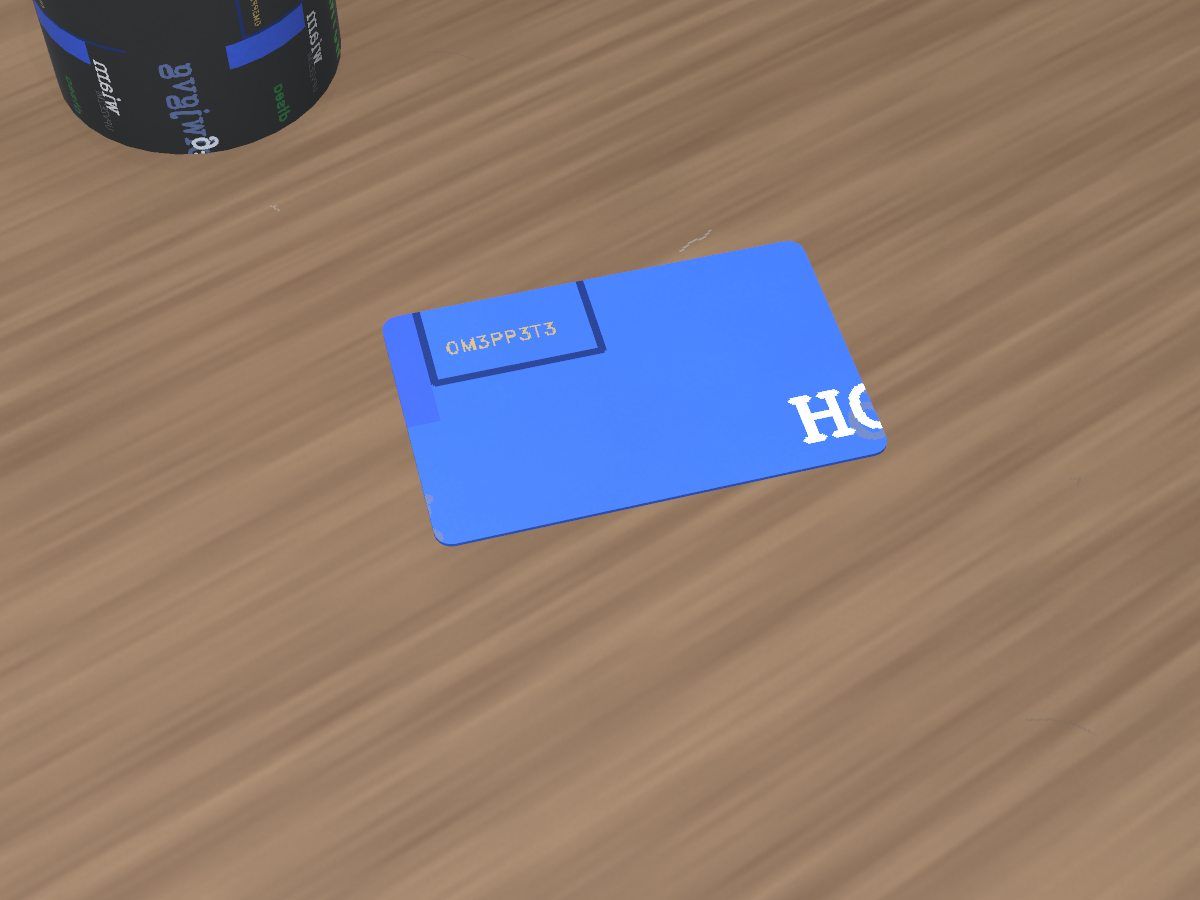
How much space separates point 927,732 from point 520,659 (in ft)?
0.23

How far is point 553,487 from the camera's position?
331 millimetres

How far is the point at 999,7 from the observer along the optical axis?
1.344 feet

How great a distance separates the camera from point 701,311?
0.36m

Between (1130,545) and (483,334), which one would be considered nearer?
(1130,545)

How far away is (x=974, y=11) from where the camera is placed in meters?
0.41

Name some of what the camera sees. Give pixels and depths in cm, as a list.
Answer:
- card (626, 391): 34.4 cm

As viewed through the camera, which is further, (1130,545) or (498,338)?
(498,338)

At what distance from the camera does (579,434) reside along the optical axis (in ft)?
1.11

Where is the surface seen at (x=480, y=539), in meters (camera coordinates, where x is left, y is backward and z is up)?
(0.021, -0.325, -0.016)

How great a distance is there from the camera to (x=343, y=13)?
40.5cm

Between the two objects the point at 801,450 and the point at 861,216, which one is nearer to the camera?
the point at 801,450

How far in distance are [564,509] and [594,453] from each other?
14mm

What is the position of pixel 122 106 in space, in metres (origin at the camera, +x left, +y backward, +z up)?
(0.095, -0.363, 0.068)

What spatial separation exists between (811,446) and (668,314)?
41mm

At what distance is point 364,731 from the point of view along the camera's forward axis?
30.3cm

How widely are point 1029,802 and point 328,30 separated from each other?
0.21 m

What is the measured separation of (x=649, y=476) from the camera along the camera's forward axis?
13.12 inches
